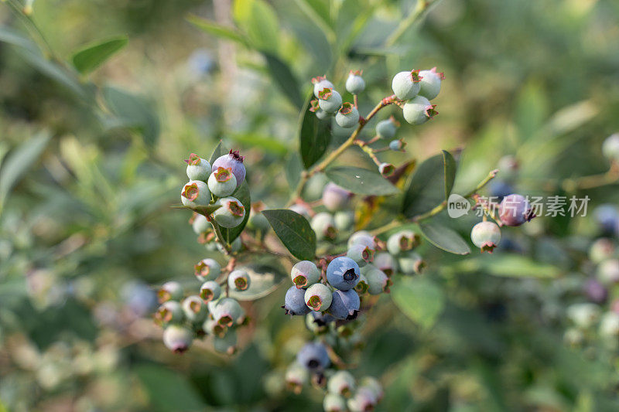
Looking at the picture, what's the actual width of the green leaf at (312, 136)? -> 1.4 centimetres
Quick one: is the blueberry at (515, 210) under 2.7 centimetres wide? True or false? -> true
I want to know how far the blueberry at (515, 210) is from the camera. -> 26.3 centimetres
